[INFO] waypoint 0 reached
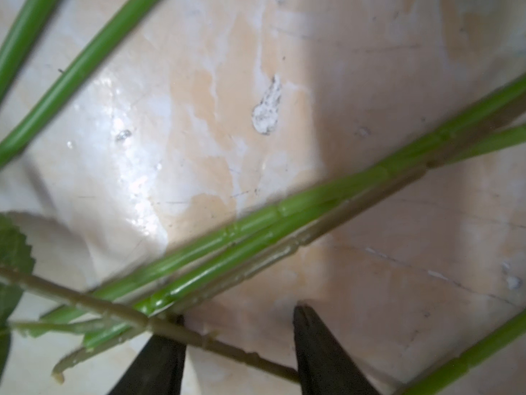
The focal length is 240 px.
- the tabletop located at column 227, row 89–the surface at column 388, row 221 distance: 7.2 centimetres.
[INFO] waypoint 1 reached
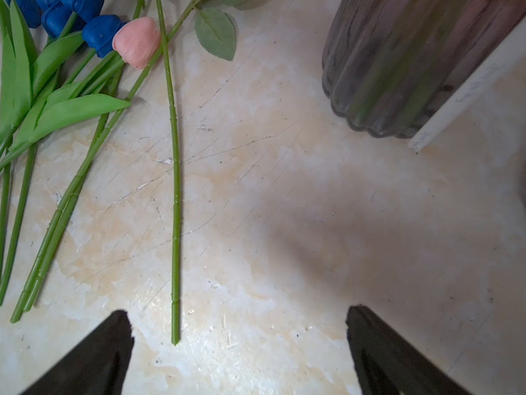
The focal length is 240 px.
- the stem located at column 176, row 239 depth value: 20.0 centimetres.
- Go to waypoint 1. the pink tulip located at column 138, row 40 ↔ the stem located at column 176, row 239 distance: 17.2 centimetres.
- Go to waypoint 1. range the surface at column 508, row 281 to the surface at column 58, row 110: 37.8 centimetres.
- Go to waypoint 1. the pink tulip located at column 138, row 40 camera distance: 20.7 centimetres.
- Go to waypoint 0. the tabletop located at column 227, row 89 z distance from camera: 7.2 centimetres.
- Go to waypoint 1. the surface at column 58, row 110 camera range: 20.7 centimetres.
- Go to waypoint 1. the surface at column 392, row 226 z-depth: 19.1 centimetres.
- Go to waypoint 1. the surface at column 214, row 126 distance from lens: 21.8 centimetres.
